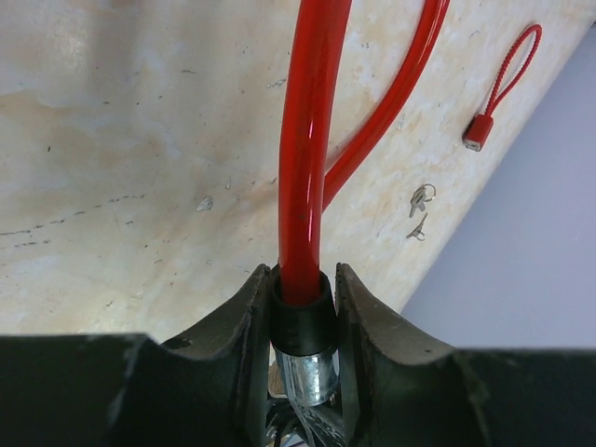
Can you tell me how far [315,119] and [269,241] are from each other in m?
0.138

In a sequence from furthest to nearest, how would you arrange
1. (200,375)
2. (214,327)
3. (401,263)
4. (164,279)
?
(401,263)
(164,279)
(214,327)
(200,375)

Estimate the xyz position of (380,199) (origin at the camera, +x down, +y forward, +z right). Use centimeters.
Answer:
(-2.2, 32.5, 6.9)

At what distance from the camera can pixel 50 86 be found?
102 mm

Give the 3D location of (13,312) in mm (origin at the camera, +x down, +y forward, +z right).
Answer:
(32, 130, -104)

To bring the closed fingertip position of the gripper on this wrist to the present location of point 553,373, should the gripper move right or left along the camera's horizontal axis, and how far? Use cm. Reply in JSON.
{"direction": "right", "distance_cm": 2.1}

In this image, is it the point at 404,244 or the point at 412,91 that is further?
the point at 404,244

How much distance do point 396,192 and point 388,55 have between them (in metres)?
0.150

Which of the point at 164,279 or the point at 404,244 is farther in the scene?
the point at 404,244

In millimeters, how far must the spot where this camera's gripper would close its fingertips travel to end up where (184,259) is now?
67

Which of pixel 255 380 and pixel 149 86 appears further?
pixel 149 86

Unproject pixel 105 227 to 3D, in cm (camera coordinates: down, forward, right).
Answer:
(0.1, 13.9, -7.6)

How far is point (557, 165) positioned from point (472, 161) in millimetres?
264

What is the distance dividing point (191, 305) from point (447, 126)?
0.948 feet

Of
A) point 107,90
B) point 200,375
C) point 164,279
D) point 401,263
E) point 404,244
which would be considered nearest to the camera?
point 200,375

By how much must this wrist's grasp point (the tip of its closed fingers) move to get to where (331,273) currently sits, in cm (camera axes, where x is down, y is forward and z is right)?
(2.6, 18.2, 2.6)

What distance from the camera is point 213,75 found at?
0.456ft

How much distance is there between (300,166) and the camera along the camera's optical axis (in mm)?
105

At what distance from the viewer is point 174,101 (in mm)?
133

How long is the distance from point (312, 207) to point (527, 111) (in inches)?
24.67

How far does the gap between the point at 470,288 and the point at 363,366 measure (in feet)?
2.267

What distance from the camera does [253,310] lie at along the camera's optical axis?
9.4cm

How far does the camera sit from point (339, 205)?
0.273 m

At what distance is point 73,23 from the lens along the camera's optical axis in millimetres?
99

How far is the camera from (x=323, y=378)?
0.130 m

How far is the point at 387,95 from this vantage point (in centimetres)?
23.8

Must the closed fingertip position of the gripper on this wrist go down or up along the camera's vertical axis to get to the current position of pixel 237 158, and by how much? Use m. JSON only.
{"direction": "up", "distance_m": 0.050}
